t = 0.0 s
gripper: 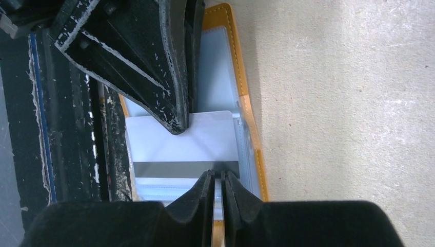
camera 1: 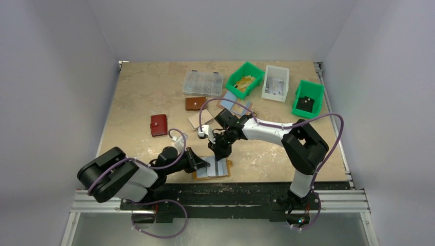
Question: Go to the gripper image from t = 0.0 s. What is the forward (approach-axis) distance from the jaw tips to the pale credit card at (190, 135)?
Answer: 0.021 metres.

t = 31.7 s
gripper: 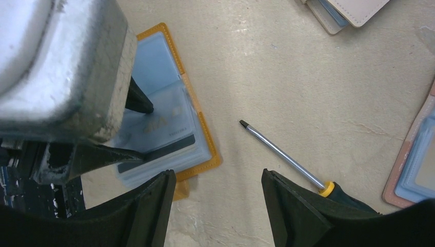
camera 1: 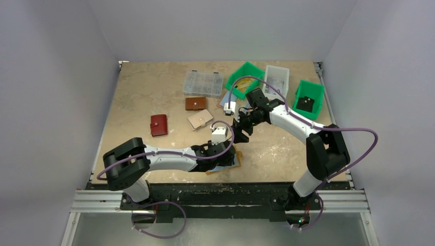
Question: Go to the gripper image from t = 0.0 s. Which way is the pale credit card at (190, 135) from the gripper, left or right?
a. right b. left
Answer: b.

